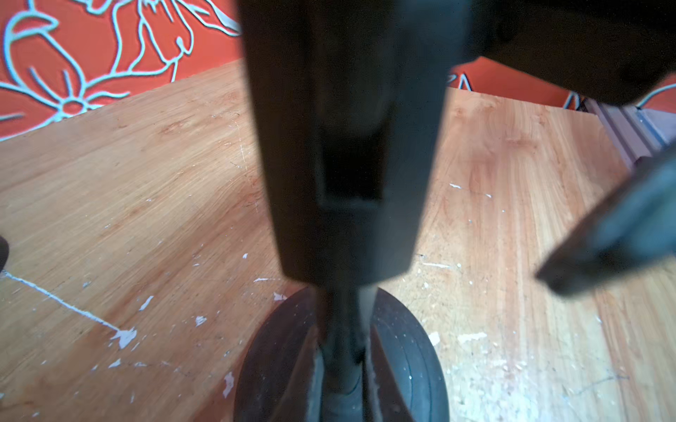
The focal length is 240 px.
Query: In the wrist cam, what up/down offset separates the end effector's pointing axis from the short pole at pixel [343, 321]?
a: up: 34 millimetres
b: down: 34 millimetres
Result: a
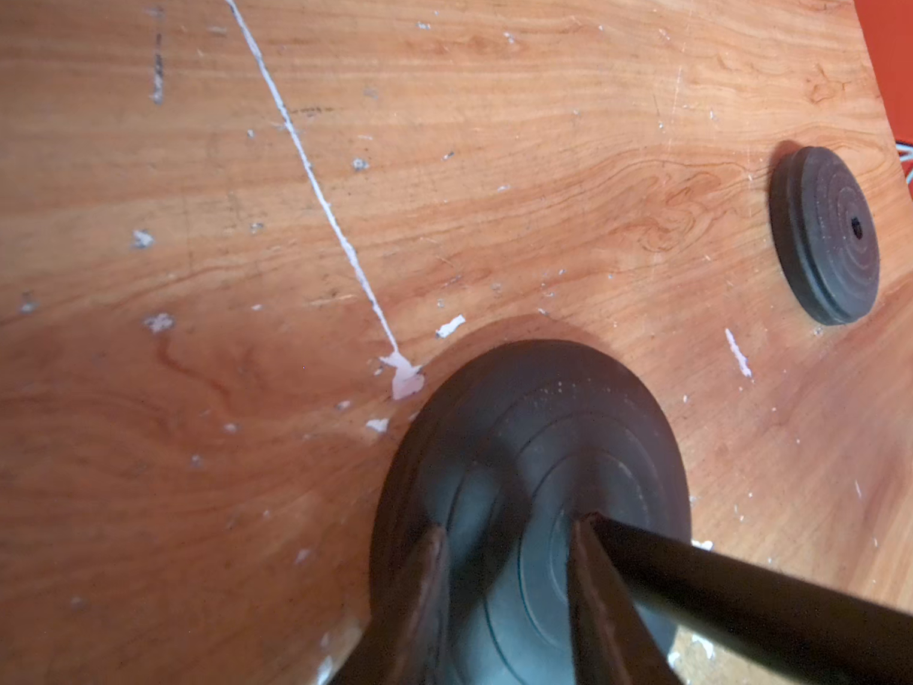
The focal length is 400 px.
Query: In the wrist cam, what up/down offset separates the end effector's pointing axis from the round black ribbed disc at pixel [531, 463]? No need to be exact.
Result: Up: 4 millimetres
